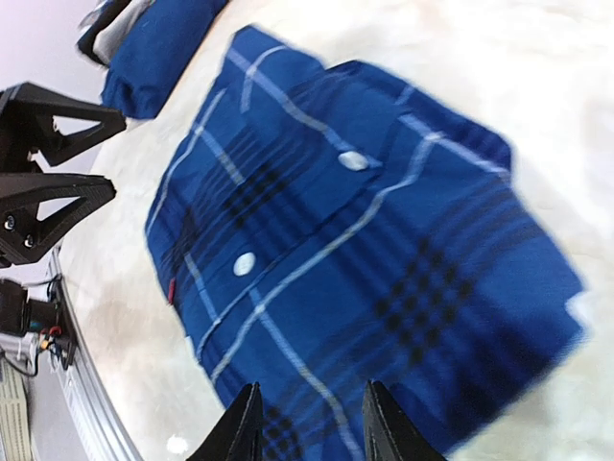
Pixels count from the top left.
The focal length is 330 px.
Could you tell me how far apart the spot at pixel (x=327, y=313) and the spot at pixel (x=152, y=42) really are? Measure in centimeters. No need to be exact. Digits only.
45
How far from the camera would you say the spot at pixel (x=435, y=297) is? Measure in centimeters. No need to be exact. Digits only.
11
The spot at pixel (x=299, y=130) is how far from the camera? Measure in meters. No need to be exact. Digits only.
0.18
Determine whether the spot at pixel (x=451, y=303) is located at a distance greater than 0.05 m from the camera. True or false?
true
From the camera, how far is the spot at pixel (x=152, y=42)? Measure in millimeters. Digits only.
375
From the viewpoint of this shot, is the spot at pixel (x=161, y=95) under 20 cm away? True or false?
false
